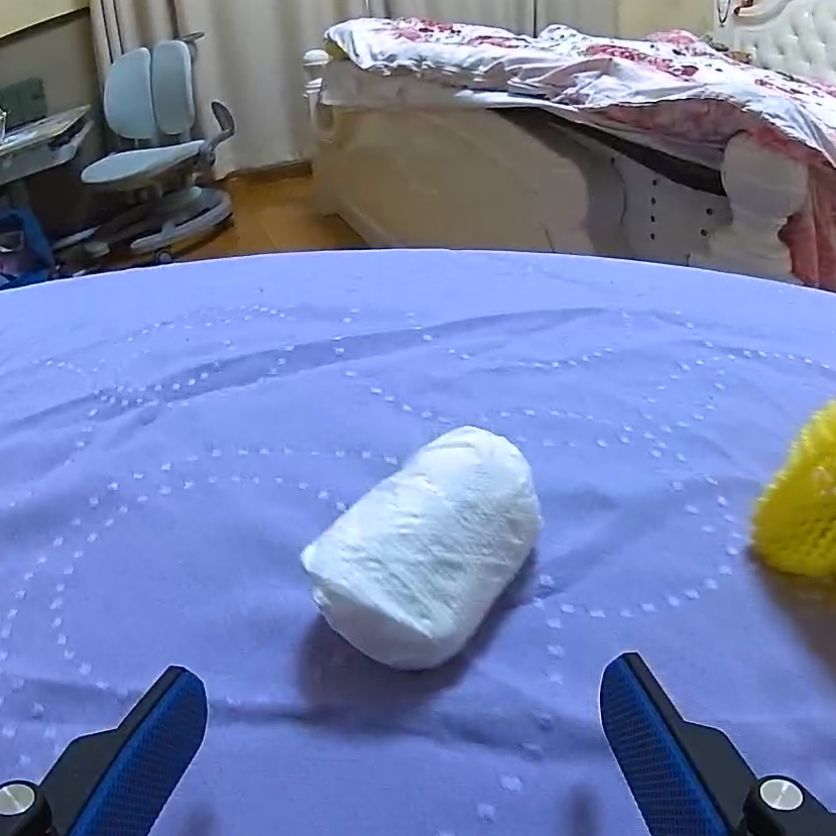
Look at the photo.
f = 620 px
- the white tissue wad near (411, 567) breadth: 40 millimeters
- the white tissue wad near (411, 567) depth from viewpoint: 134 millimeters
